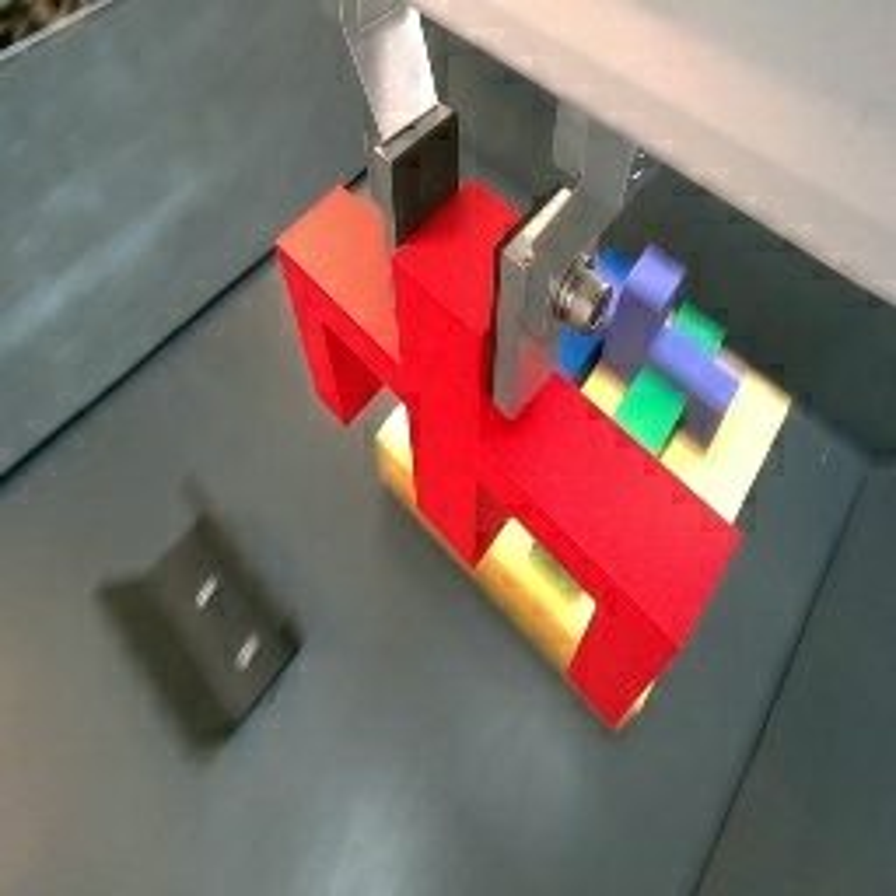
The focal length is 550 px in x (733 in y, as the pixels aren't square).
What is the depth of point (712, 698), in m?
0.391
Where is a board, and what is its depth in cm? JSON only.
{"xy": [551, 589], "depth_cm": 36.5}
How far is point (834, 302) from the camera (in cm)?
42.7
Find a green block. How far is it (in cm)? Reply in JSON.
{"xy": [652, 411], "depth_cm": 39.1}
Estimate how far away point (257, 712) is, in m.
0.385
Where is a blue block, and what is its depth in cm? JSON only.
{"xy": [656, 299], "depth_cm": 37.1}
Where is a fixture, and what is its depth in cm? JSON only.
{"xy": [211, 617], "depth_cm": 40.3}
